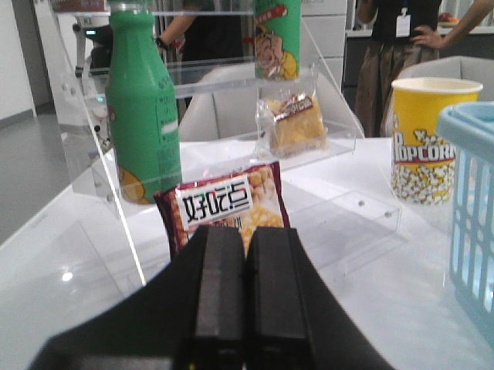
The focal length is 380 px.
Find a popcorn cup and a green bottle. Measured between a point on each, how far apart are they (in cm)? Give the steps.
Popcorn cup: pixel (422, 173), depth ≈ 56.7 cm
Green bottle: pixel (141, 103), depth ≈ 34.9 cm
Gap across the image ≈ 36.4 cm
Depth gap = 56.7 - 34.9 = 21.8 cm
Total distance = sqrt(gap across the image^2 + depth gap^2) = sqrt(36.4^2 + 21.8^2) = 42.4 cm
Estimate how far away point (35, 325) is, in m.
0.37
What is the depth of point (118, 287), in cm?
42.6
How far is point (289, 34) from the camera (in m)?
0.52
